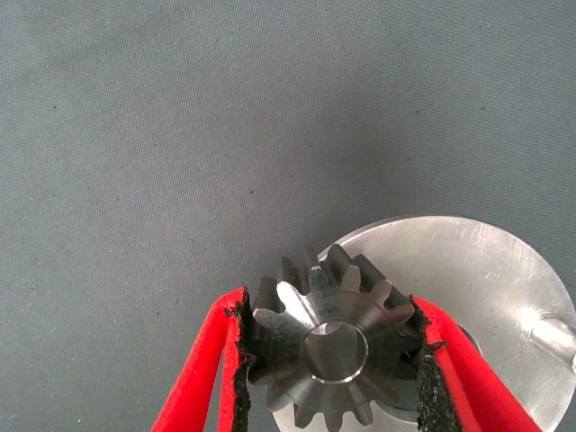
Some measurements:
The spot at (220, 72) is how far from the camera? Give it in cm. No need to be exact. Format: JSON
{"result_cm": 13}
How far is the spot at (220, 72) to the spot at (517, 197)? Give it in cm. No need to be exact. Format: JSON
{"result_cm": 13}
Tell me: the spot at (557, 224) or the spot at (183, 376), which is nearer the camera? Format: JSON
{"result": "spot at (183, 376)"}
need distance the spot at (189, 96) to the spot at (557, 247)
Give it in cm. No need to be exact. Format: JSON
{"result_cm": 17}
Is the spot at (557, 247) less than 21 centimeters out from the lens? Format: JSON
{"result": true}
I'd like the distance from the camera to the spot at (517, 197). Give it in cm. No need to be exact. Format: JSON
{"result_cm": 15}
